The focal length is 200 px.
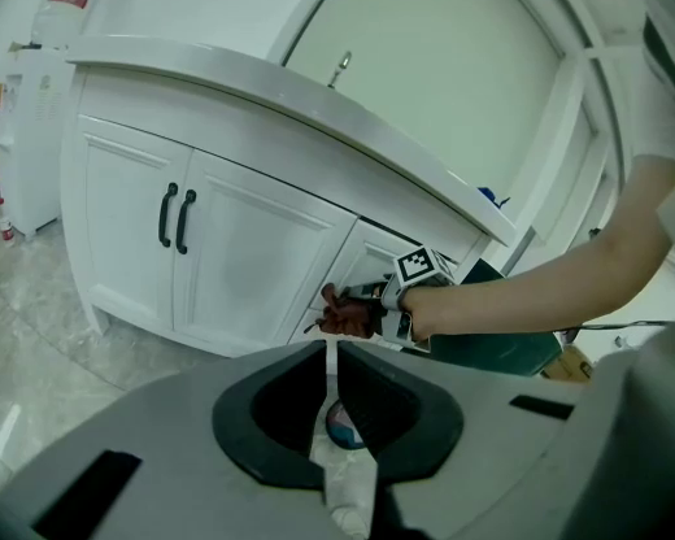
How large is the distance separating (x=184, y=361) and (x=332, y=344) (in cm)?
48.7

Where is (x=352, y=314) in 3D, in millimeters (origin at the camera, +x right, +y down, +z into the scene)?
(29, 88, 381)

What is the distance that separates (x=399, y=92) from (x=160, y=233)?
911 mm

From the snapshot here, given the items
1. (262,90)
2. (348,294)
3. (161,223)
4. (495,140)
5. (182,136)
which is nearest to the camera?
(262,90)

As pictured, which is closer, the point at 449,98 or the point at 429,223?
the point at 429,223

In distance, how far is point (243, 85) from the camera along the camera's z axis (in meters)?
0.15

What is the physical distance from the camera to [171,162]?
0.702 feet

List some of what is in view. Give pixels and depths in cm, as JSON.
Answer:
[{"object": "white sink cabinet", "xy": [238, 257], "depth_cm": 32.4}]

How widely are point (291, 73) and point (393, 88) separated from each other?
0.71 meters

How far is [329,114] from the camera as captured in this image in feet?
0.63

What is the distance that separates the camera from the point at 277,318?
41.9cm

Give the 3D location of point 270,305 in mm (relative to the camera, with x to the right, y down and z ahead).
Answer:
(-139, 76, 396)

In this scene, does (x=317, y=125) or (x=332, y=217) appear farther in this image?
(x=332, y=217)

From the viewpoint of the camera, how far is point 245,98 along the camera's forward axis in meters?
0.18

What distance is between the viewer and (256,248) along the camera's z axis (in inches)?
12.61

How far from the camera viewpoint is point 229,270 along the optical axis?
0.34 meters

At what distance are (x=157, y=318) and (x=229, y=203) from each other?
36.7cm

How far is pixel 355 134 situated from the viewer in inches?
8.23
